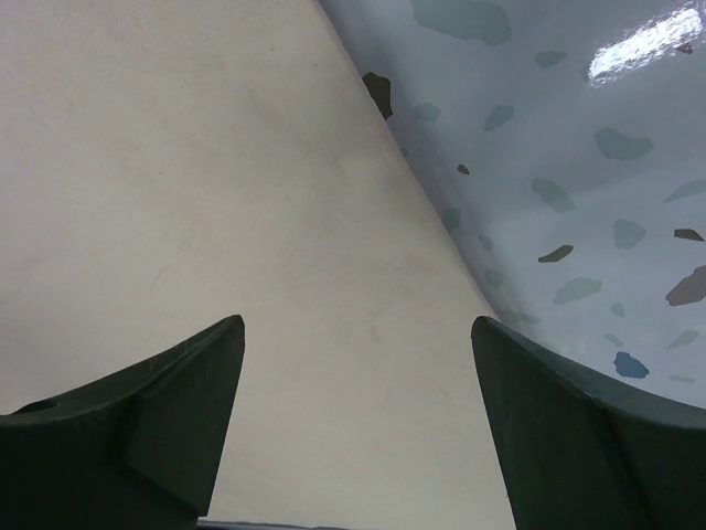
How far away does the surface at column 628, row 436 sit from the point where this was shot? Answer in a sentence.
The surface at column 628, row 436 is at a depth of 6.2 cm.
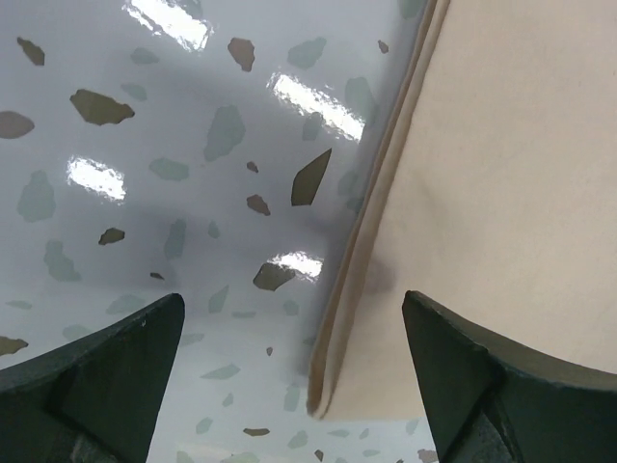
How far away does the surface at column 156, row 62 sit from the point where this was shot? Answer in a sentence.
The surface at column 156, row 62 is at a depth of 12.7 cm.
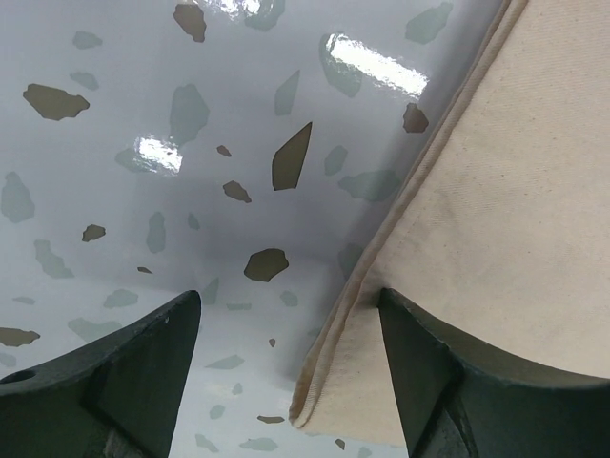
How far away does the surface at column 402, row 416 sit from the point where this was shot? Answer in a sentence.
The surface at column 402, row 416 is at a depth of 11.6 cm.
